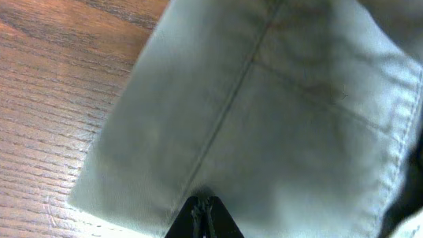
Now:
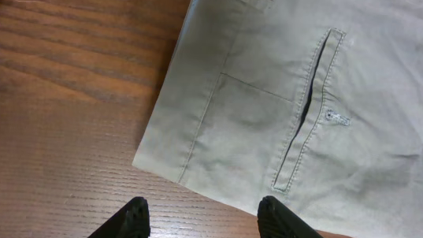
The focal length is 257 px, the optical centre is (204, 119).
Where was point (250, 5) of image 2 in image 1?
out of view
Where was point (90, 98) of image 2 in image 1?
[6, 25]
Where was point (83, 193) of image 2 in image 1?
out of view
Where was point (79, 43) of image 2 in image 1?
out of view
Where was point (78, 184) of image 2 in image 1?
out of view
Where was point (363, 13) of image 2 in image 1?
out of view
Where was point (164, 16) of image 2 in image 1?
out of view
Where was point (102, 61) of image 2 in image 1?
out of view
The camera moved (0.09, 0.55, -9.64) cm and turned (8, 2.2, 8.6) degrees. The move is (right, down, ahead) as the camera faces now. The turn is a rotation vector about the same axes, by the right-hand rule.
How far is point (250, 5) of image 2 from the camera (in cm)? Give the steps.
Same point in image 1: out of view, so can't triangulate
Depth by eye ≈ 21.6 cm
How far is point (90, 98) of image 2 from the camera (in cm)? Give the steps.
Same point in image 1: (6, 25)
Lens distortion: small
Corrected for the turn = (6, 25) rotated by (-8, -2.2, -8.6) degrees = (-13, 92)
Shift in x = -13 - 90 = -103 px
Pixels from centre = -13 - 204 = -217 px
Depth = (focal length · move right - pixels from centre · move ahead) / shift = (257 · 0.09 - (-217) · (-9.64)) / (-103) = (23.13 - 2091.88) / (-103) = -2068.75 / (-103) = 20.1 cm
